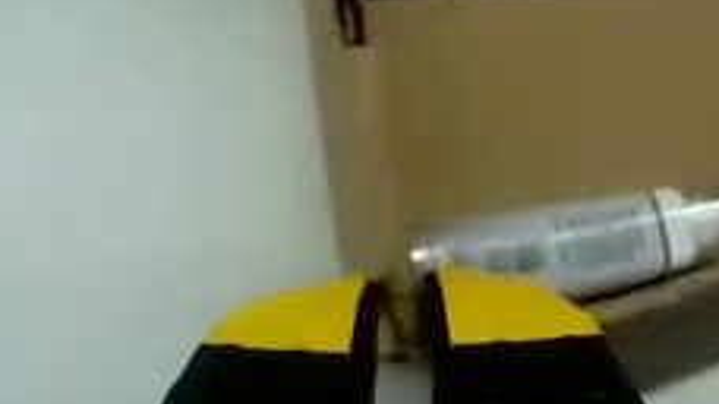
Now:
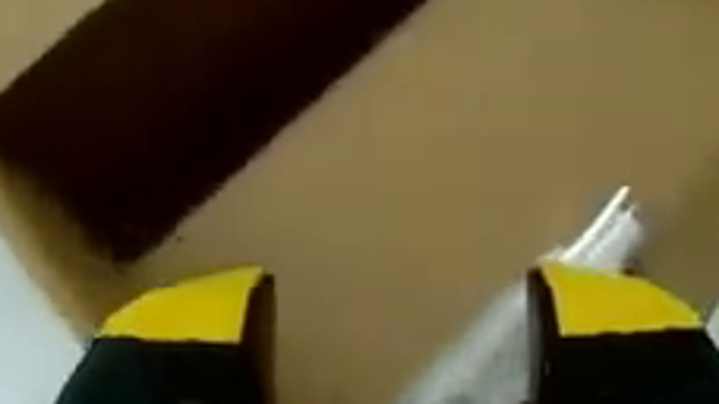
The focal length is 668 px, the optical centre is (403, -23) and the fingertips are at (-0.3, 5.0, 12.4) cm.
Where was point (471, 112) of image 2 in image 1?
[650, 66]
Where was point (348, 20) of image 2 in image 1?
out of view
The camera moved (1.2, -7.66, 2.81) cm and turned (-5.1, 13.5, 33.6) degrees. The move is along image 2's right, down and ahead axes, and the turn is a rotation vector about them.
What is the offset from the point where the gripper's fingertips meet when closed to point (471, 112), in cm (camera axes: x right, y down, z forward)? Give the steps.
Same point in image 1: (650, 66)
Lens distortion: significant, but it mostly cancels in the depth
Without the rotation = (650, 66) rotated by (5.1, -13.5, -33.6) degrees = (482, -93)
Disparity in y = -93 - 112 = -205 px
Pixels from centre = -93 - (-23) = -70 px
Depth = (focal length * move down - pixels from centre * move ahead) / disparity = (668 * (-7.66) - (-70) * 2.81) / (-205) = (-5116.88 - (-196.7)) / (-205) = -4920.18 / (-205) = 24.0 cm
Right of the camera = (x - centre x) * depth / focal length = (471 - 403) * 24.0 / 668 = 2.4 cm
Down from the camera = (y - centre y) * depth / focal length = (112 - (-23)) * 24.0 / 668 = 4.9 cm
Offset = (right, down, depth) - fingertips = (2.4, 4.9, 24.0) - (-0.3, 5.0, 12.4) = (2.7, -0.1, 11.6) cm
Between the fingers? no
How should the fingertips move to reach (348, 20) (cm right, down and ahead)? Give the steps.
Same point in image 1: out of view, so can't triangulate
Estimated depth ~ 24.6 cm
Right of the camera = (x - centre x) * depth / focal length = (348 - 403) * 24.6 / 668 = -2.0 cm
Down from the camera = (y - centre y) * depth / focal length = (20 - (-23)) * 24.6 / 668 = 1.6 cm
Offset = (right, down, depth) - fingertips = (-2.0, 1.6, 24.6) - (-0.3, 5.0, 12.4) = (-1.7, -3.4, 12.2) cm
Between the fingers? no
